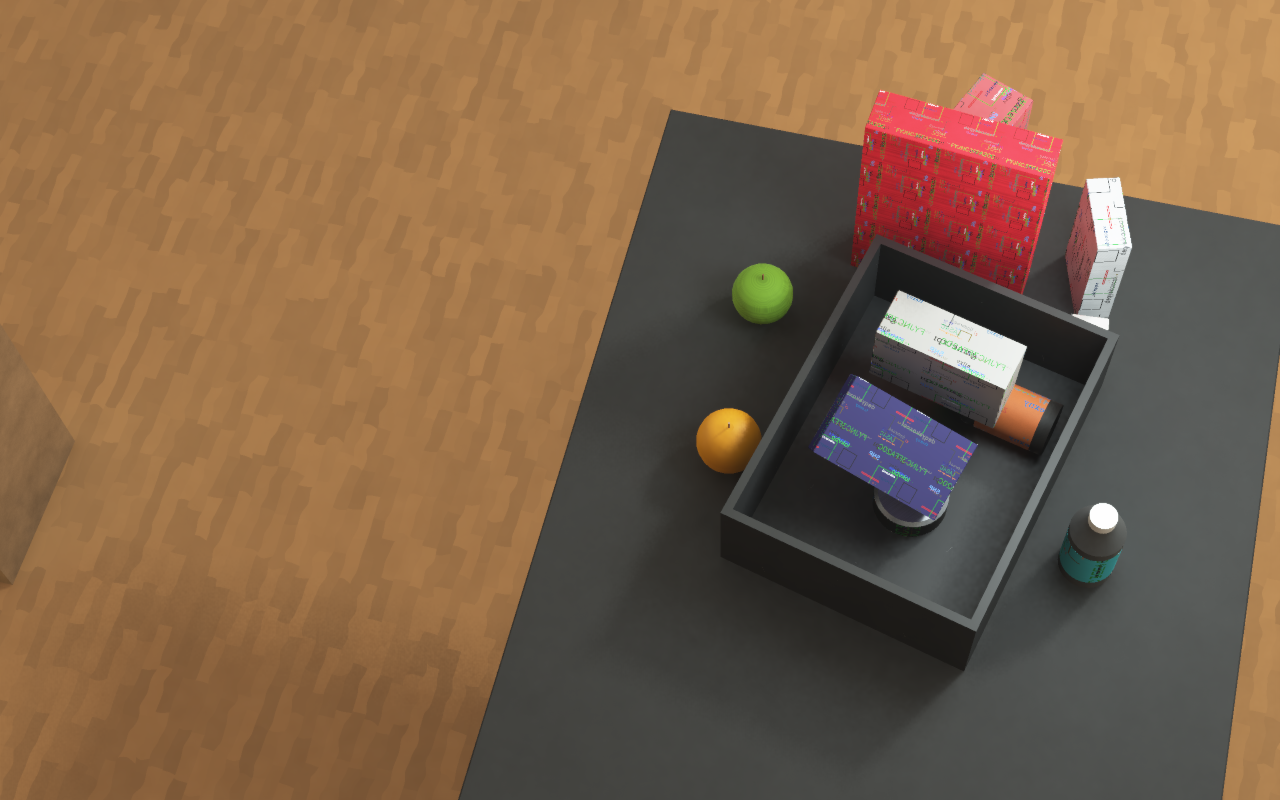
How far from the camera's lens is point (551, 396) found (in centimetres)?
326.8

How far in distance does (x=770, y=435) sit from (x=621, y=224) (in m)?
1.263

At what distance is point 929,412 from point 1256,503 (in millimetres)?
383

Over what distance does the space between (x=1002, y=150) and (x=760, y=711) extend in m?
0.665

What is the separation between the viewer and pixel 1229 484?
2297mm

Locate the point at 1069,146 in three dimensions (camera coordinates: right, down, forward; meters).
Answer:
(0.741, -0.437, 3.459)

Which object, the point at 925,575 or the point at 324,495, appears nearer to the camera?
the point at 925,575

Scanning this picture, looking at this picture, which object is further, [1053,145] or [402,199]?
[402,199]

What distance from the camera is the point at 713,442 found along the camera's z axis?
227.6 centimetres

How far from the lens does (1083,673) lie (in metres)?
2.197

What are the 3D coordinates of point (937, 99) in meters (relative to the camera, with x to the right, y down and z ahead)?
(0.522, -0.527, 3.516)

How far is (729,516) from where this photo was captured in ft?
7.118

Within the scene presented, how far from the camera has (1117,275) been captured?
231.2cm

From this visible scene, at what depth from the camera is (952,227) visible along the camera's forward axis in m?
2.303

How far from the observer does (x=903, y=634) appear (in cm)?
220.1

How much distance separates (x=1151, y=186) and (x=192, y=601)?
5.684 ft

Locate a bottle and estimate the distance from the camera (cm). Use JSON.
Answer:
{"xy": [1092, 545], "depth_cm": 216.3}
